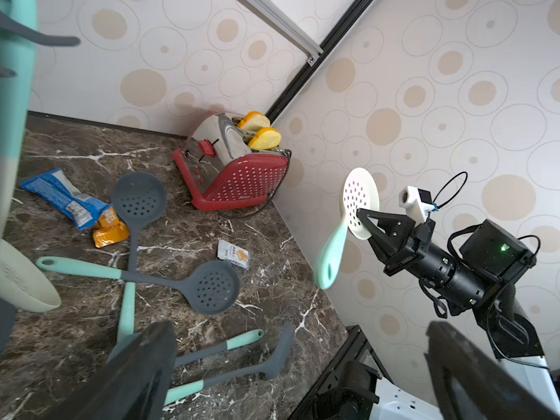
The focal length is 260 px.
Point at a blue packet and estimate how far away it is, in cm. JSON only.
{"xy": [50, 184], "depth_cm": 44.6}
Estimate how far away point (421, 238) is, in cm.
38.1
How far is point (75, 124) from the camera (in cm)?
57.4
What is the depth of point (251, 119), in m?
0.700
